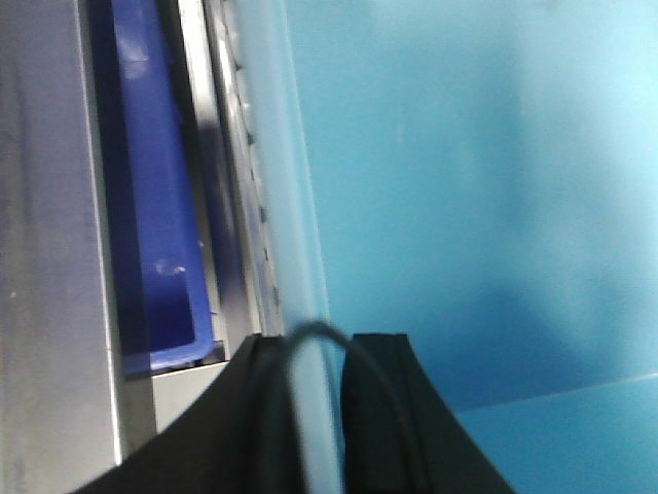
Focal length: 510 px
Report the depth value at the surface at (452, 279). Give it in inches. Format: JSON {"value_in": 8.2}
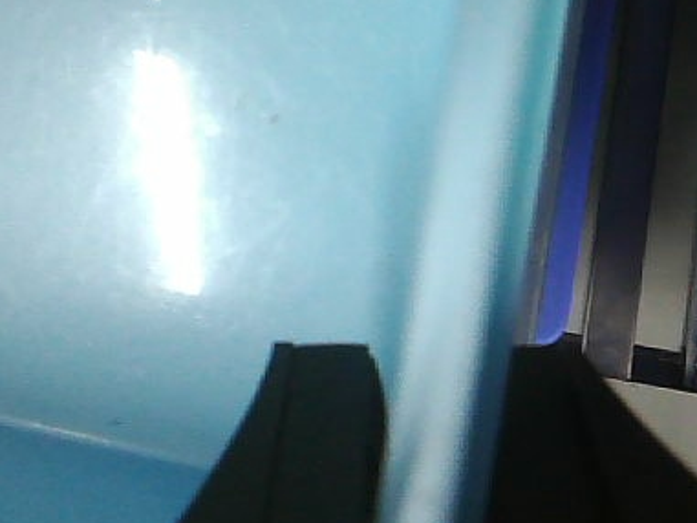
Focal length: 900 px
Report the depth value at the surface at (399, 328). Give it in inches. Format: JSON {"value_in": 7.0}
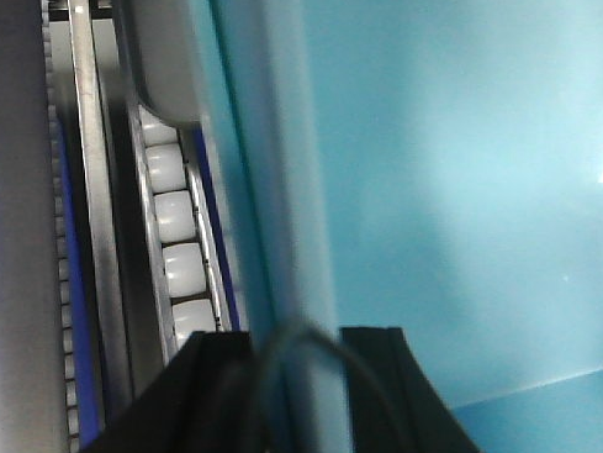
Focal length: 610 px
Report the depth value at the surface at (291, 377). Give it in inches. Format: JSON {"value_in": 3.6}
